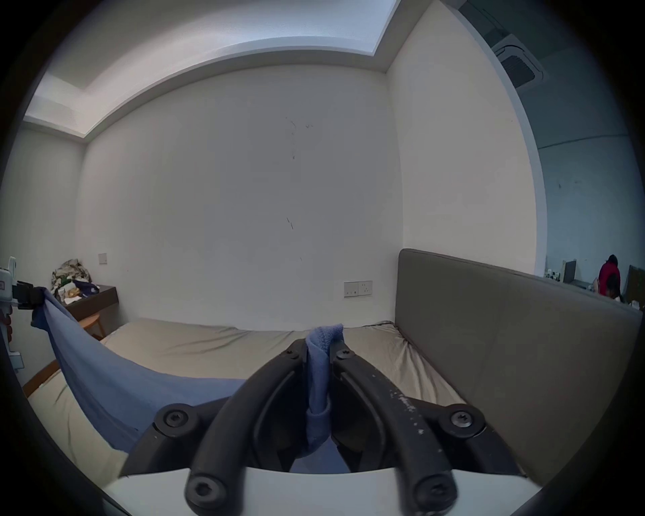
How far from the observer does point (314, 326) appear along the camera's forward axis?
45.19 inches

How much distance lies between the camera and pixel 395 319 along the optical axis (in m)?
1.114

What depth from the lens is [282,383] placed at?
0.067 metres

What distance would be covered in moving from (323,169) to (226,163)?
59.4 centimetres

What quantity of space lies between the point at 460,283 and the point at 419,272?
11.56 inches

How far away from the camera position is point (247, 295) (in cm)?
108.9

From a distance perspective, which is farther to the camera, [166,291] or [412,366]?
[166,291]

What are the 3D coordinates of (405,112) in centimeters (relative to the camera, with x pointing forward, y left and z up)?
(86.6, -50.8, 89.4)

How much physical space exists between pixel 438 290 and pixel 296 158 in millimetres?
1005

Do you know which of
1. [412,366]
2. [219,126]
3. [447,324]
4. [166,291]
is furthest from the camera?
[166,291]

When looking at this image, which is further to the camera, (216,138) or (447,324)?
(216,138)

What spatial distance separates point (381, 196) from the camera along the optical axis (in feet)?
3.515

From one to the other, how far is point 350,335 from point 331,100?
4.889ft

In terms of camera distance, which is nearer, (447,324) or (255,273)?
(447,324)

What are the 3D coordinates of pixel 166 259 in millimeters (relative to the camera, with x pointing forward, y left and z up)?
(1012, 1059, -6)

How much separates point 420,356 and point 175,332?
1452 millimetres

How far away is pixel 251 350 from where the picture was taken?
88.9 cm

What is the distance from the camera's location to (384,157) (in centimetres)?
104.0

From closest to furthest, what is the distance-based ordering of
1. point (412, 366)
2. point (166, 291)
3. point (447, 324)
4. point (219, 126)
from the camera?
1. point (447, 324)
2. point (412, 366)
3. point (219, 126)
4. point (166, 291)

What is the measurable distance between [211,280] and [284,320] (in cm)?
52.4

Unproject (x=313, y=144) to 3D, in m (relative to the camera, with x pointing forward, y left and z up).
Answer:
(1.002, 0.054, 0.673)

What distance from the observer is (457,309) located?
22.39 inches

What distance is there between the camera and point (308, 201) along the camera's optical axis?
41.20 inches
